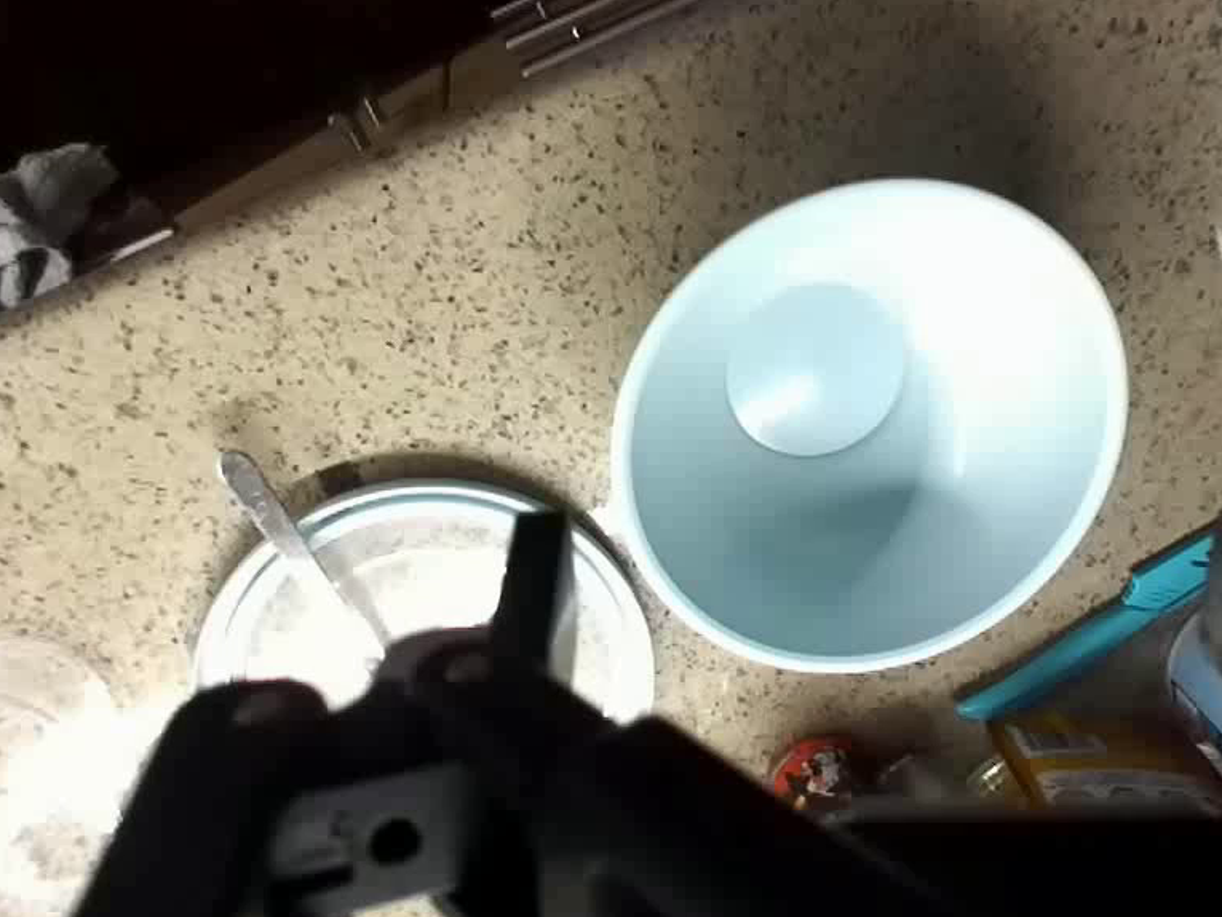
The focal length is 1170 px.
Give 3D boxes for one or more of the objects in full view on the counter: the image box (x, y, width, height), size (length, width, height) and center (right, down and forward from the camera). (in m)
1. light blue bowl: [612, 181, 516, 492], [0.180, 0.171, 0.078], [0.090, -0.018, 0.440] m

